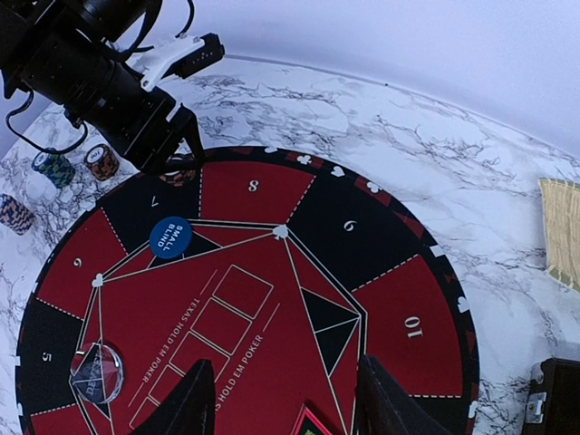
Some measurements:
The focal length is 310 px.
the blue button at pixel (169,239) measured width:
2 inches
